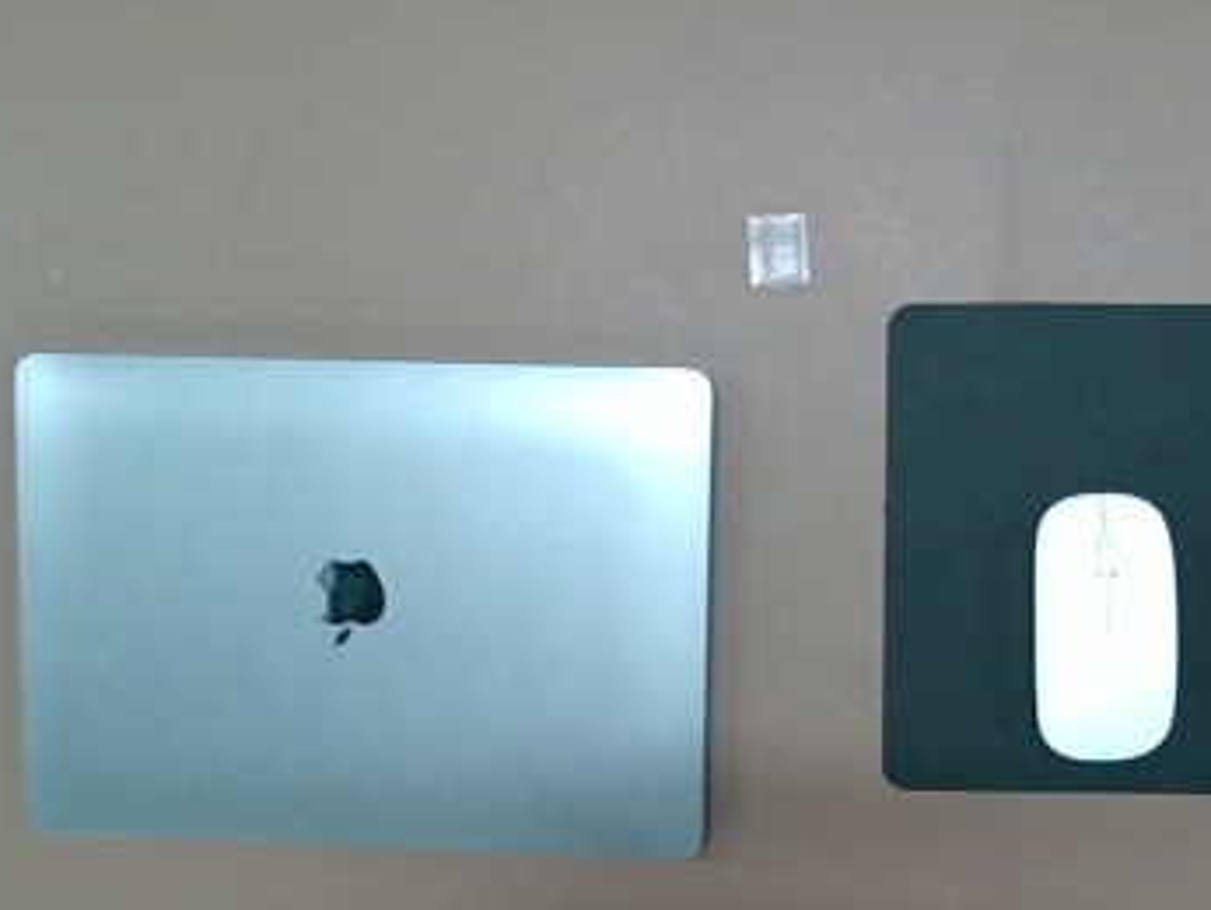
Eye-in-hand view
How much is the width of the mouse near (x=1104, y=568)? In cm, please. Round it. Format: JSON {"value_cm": 6}
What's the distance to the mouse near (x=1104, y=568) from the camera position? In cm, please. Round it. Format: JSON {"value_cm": 57}
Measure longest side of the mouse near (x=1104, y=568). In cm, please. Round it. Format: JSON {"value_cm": 11}
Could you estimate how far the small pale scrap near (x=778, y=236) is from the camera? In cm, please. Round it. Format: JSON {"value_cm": 56}
